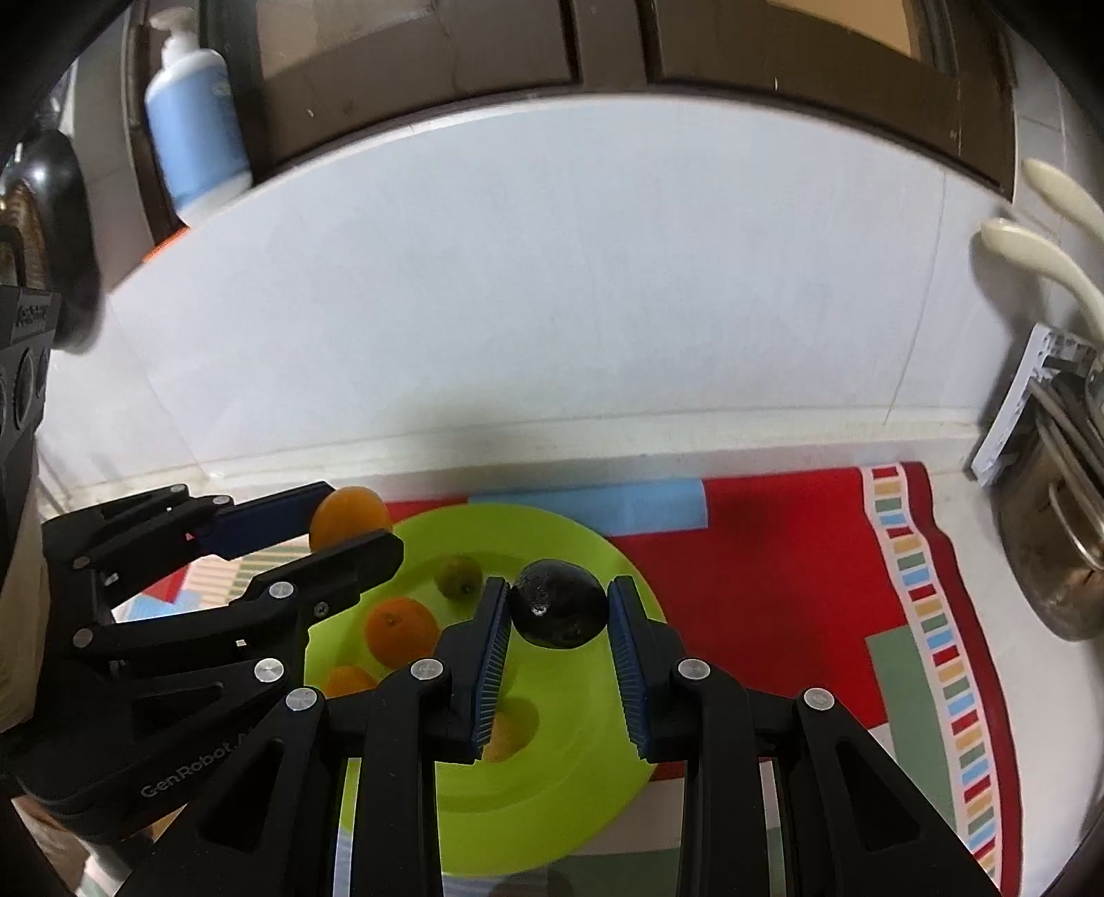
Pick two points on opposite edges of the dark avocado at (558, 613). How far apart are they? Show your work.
Actual size ≈ 2.6 cm
Edges: (558, 559), (558, 649)
Size in the image = 649 - 559 = 90 px
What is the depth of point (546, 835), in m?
0.134
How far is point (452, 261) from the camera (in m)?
0.188
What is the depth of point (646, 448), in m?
0.258
